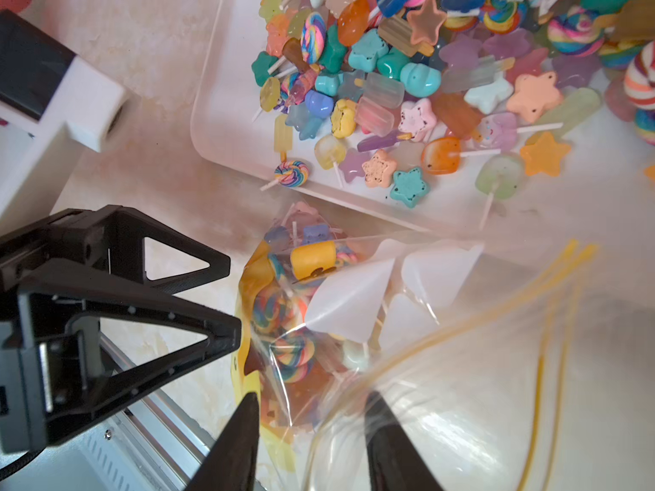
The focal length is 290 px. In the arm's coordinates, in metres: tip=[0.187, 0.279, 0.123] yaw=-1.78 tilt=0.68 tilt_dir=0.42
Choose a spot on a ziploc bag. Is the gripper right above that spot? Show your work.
Ziploc bag: pixel (549, 403)
Going straight down, the gripper lands at: (381, 338)
Gap right in the image ~ 0.090 m
Gap up in the image ~ -0.024 m
Image right, in the arm's axes = (cos(yaw), sin(yaw)) = (cos(-1.78), sin(-1.78)) = (-0.208, -0.978)
Image up, in the arm's axes = (-sin(yaw), cos(yaw)) = (0.978, -0.208)
Move = gap right * image right + gap up * image up = 0.090 * (-0.208, -0.978) + (-0.024) * (0.978, -0.208) = (-0.042, -0.083) m
Target = tip + move = (0.187, 0.279) + (-0.042, -0.083) = (0.145, 0.196) m
Length of the move = sqrt((-0.042)**2 + (-0.083)**2) = 0.093 m
Lined up (within 0.02 m)? 0.093 >= 0.02, so no
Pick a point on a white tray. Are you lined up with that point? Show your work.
White tray: pixel (602, 204)
Going straight down, the gripper lands at: (381, 338)
Gap right in the image ~ 0.115 m
Gap up in the image ~ 0.075 m
Image right, in the arm's axes = (cos(yaw), sin(yaw)) = (cos(-1.78), sin(-1.78)) = (-0.208, -0.978)
Image up, in the arm's axes = (-sin(yaw), cos(yaw)) = (0.978, -0.208)
Move = gap right * image right + gap up * image up = 0.115 * (-0.208, -0.978) + 0.075 * (0.978, -0.208) = (0.049, -0.128) m
Target = tip + move = (0.187, 0.279) + (0.049, -0.128) = (0.236, 0.151) m
Length of the move = sqrt(0.049**2 + (-0.128)**2) = 0.137 m
Lined up (within 0.02 m)? 0.137 >= 0.02, so no
